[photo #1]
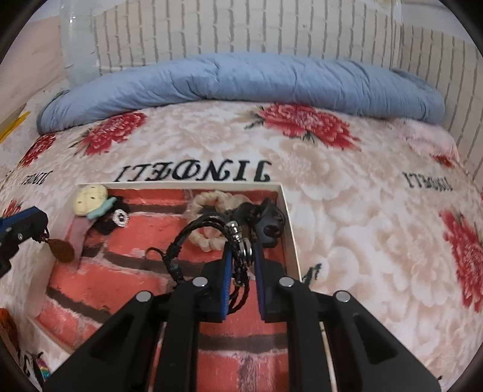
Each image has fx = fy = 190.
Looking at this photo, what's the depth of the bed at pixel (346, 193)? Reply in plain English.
The camera sees the bed at pixel (346, 193) at a depth of 0.250 m.
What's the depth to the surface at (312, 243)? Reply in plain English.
The camera is separated from the surface at (312, 243) by 0.206 m.
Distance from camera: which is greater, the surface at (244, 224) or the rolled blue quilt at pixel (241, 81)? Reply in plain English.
Looking at the surface at (244, 224) and the rolled blue quilt at pixel (241, 81), the one further back is the rolled blue quilt at pixel (241, 81).
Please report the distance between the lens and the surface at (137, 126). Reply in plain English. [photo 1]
The camera sees the surface at (137, 126) at a depth of 0.437 m.
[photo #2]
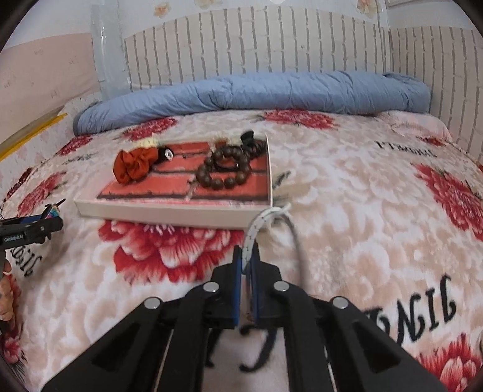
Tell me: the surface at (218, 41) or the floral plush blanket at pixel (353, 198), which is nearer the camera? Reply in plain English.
Between the floral plush blanket at pixel (353, 198) and the surface at (218, 41), the nearer to the camera turns out to be the floral plush blanket at pixel (353, 198).
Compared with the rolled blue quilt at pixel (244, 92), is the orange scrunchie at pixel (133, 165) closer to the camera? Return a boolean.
True
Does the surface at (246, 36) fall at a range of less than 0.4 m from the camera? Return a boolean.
False
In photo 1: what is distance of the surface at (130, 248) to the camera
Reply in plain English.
Seen from the camera, the surface at (130, 248) lies at a depth of 0.191 m.
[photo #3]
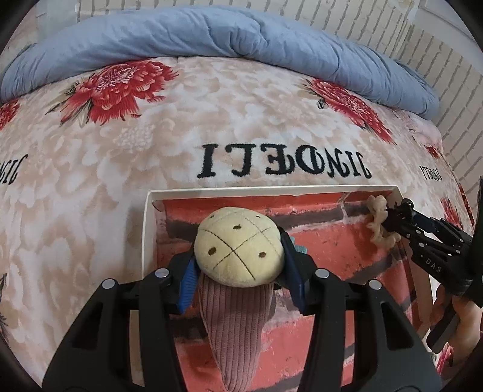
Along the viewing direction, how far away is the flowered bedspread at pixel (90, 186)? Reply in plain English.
From where the picture was taken, the flowered bedspread at pixel (90, 186) is about 0.148 m away.
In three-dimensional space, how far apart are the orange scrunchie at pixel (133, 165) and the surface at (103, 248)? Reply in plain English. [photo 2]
Taking depth into account, the orange scrunchie at pixel (133, 165) and the surface at (103, 248) are 0.160 m apart.
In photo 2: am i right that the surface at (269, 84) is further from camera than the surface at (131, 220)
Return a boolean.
True
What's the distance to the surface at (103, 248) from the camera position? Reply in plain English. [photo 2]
The surface at (103, 248) has a depth from the camera of 0.207 m.
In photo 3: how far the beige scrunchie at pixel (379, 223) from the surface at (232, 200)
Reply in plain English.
Taking depth into account, the beige scrunchie at pixel (379, 223) and the surface at (232, 200) are 0.183 m apart.
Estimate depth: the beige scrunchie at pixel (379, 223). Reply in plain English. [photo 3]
The camera is separated from the beige scrunchie at pixel (379, 223) by 0.183 m.
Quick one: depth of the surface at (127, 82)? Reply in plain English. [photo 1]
Relative to the camera, the surface at (127, 82) sits at a depth of 0.477 m.
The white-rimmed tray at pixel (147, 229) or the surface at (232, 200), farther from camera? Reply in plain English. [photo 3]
Between the white-rimmed tray at pixel (147, 229) and the surface at (232, 200), the one lying at greater depth is the surface at (232, 200).
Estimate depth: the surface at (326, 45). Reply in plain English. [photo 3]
Looking through the camera, the surface at (326, 45) is about 0.404 m away.
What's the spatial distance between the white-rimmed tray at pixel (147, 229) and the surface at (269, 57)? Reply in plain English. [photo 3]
The distance separating the white-rimmed tray at pixel (147, 229) and the surface at (269, 57) is roughly 0.489 m.
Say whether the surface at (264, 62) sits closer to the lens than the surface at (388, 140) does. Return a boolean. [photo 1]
False
